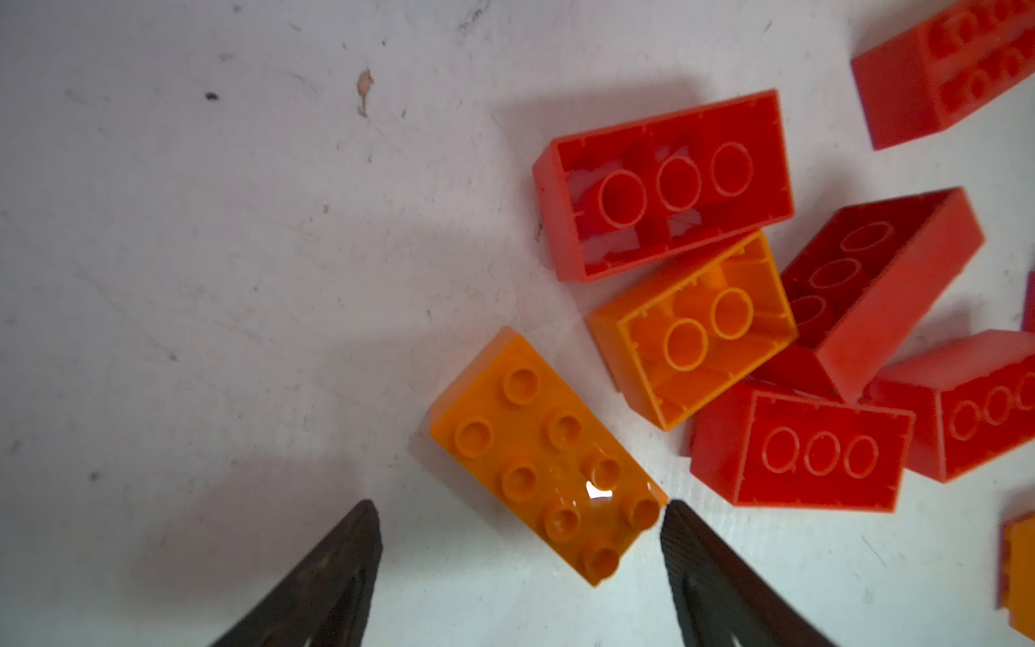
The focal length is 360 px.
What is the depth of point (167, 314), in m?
0.089
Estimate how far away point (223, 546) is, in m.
0.096
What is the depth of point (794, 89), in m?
0.122
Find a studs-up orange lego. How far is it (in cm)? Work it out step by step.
Location: (512, 423)
Edge pixels: (507, 504), (592, 414)
Size in the image = √((592 − 507)² + (504 − 414)²) = 124 px
Physical size ≈ 3.0 cm
Distance = focal length × physical size ÷ size in the image = 360 × 3.0 ÷ 124 = 8.7 cm
